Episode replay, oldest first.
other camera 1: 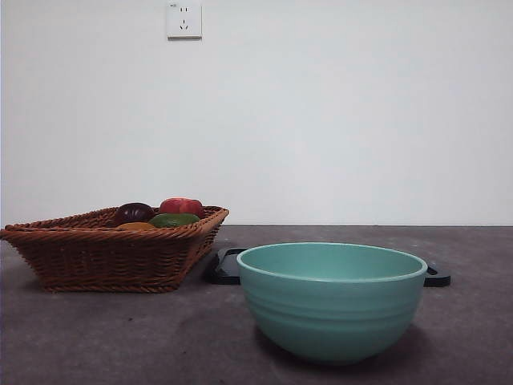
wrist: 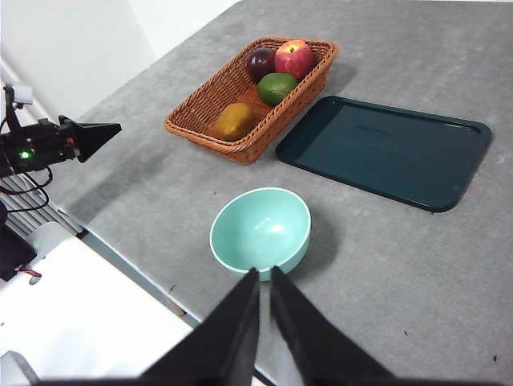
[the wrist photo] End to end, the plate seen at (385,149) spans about 271 mm.
